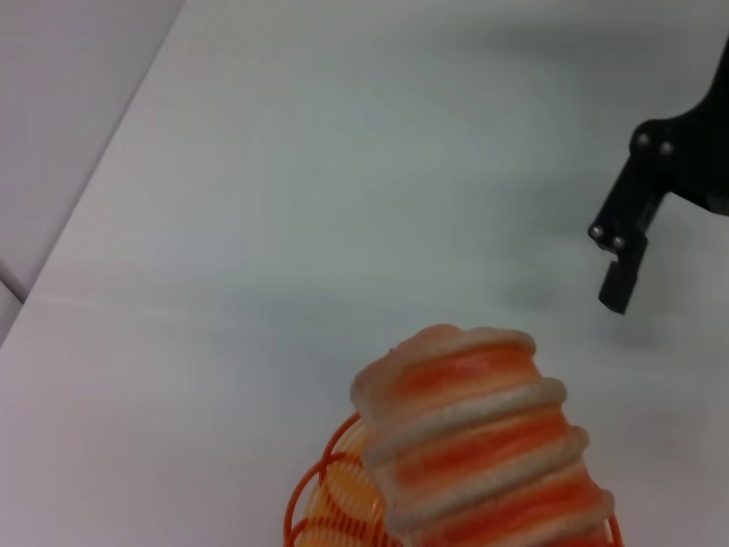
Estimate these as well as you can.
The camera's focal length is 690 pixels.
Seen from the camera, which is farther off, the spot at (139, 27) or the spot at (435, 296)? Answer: The spot at (139, 27).
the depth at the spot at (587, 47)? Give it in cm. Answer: 50.9 cm.
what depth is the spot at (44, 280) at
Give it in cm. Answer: 45.0 cm.
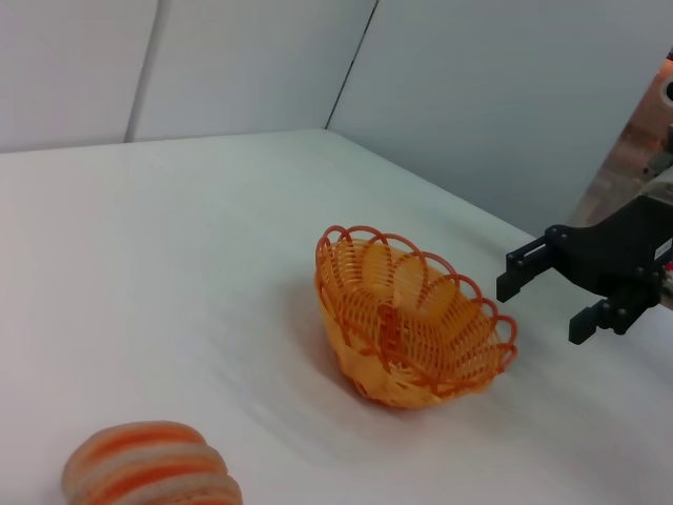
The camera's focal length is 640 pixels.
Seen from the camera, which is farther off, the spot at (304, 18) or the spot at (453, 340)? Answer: The spot at (304, 18).
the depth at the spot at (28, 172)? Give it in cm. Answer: 46.2 cm.
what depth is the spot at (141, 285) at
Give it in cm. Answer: 38.9 cm.
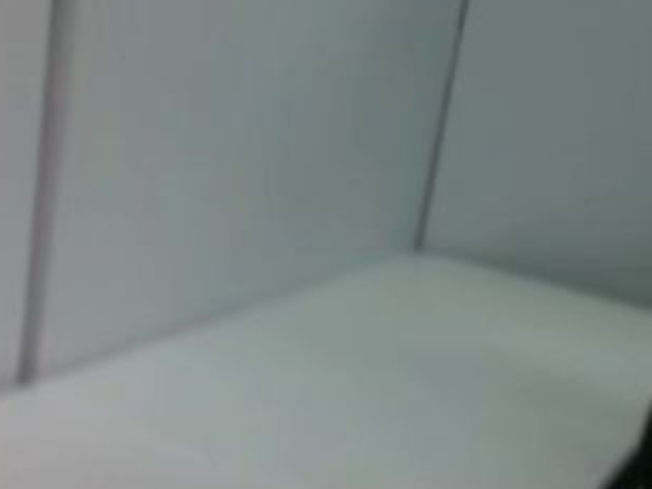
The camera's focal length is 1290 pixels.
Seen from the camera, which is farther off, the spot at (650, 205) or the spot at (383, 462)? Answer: The spot at (650, 205).
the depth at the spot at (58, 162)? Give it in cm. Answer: 56.7 cm.
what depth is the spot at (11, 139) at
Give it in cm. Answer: 53.8 cm.
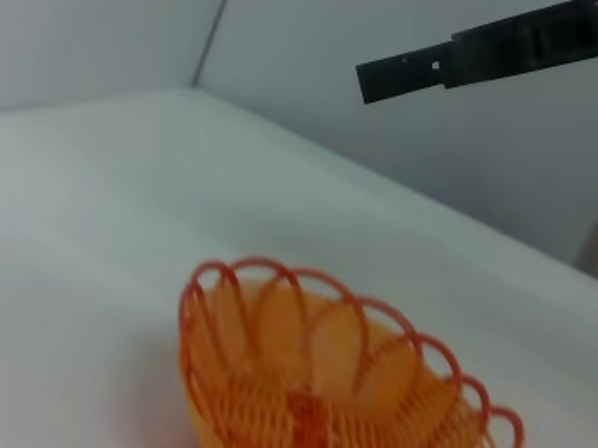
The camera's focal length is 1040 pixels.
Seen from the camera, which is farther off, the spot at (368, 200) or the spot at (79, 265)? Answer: The spot at (368, 200).
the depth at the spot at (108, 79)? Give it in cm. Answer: 78.3 cm.
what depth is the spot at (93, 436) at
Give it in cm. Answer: 38.7 cm.
